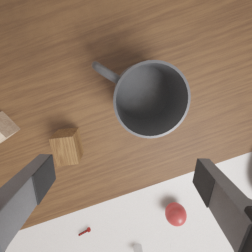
Tell me how far it is between the mug near (149, 97) and point (225, 138).
Estimated: 169 millimeters.
Give an estimate of the distance between point (235, 2) and the ball near (175, 214).
I get 356 millimeters.
Find the real distance, not the image one, between the block near (66, 146) and the bolt near (85, 231).
~215 millimeters
how far is it point (206, 229) to point (133, 52)
That's roughly 416 millimeters.
